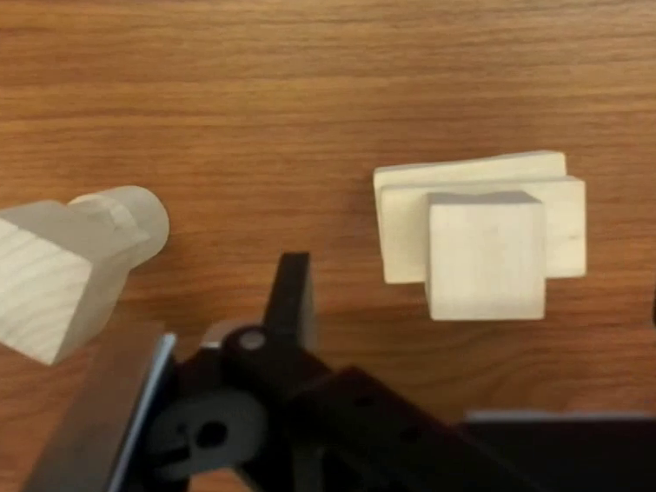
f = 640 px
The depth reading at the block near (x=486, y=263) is 18.7 cm.
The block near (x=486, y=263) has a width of 3.4 cm.
